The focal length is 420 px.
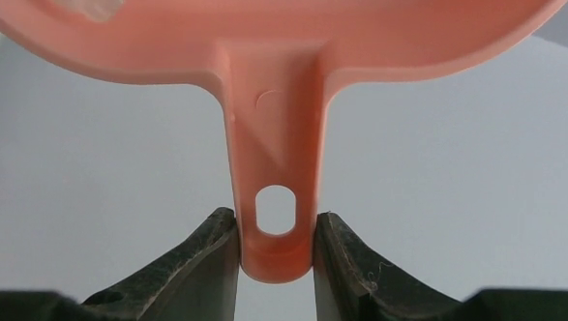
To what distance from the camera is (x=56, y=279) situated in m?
0.42

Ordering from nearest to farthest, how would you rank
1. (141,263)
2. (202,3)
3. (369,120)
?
(141,263)
(202,3)
(369,120)

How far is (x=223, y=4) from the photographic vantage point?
0.366 ft

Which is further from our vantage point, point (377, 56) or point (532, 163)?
point (532, 163)

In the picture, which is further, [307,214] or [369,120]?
[369,120]

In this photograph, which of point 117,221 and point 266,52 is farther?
point 117,221

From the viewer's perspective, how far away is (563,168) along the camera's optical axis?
0.47m

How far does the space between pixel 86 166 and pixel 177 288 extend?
16.57 inches

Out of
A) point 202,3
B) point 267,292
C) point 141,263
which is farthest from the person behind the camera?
point 267,292

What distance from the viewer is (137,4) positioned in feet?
0.36

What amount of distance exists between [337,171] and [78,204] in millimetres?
274

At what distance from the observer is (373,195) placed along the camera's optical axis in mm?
445

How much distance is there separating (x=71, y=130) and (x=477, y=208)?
447 mm

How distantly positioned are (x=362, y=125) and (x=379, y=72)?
1.207ft

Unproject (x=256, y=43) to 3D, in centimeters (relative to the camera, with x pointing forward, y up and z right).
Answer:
(10.0, 2.8, -0.6)

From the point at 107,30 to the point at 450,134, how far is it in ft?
1.40

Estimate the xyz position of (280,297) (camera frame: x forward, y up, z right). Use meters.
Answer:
(0.421, -0.136, -0.004)

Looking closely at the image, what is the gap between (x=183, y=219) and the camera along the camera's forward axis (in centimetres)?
43.7

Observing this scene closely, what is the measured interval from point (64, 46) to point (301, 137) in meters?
0.06

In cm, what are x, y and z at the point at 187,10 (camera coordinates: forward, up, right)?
(11.1, 4.0, -2.6)

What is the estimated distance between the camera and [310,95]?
4.16 inches

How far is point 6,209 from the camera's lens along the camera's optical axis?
43.4 cm

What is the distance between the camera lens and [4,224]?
0.43 meters
